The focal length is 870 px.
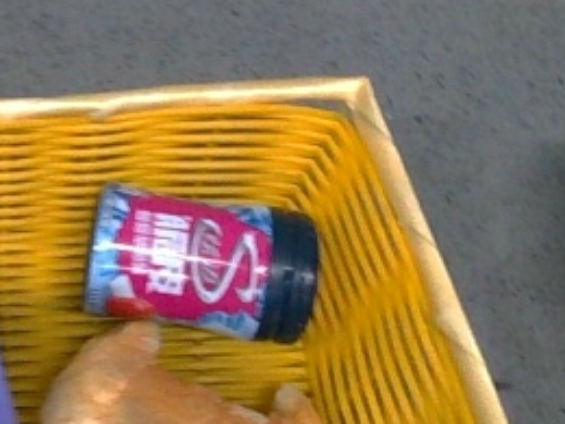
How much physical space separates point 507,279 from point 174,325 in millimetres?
153

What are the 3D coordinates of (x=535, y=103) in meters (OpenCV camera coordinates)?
(0.121, -0.054, 0.445)

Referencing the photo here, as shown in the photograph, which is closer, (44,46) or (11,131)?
(11,131)

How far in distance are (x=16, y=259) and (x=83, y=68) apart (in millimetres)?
104

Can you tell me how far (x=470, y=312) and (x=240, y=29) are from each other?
0.166m

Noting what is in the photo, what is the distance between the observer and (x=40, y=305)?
320mm

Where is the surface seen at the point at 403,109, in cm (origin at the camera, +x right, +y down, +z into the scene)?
(5.6, -4.9, 42.2)

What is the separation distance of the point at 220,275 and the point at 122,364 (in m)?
0.044

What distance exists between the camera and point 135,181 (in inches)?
12.95

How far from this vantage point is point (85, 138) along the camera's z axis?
309 millimetres

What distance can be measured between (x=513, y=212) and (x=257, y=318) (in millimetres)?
157

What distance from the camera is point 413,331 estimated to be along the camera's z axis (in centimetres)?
30.0

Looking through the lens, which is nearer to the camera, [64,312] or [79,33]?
[64,312]

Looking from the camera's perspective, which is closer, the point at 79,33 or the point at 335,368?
the point at 335,368

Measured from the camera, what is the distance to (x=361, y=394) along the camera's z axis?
314 mm

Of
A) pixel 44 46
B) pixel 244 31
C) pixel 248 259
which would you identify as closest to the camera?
pixel 248 259

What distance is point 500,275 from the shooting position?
0.389 m

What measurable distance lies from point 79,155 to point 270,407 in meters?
0.114

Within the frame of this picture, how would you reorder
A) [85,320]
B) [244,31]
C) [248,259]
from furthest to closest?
1. [244,31]
2. [85,320]
3. [248,259]

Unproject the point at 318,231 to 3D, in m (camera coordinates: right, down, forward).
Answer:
(0.013, 0.007, 0.340)

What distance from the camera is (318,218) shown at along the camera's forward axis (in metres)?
0.341

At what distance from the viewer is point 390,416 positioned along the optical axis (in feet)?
1.001

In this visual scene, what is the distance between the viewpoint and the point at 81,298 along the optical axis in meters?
0.325
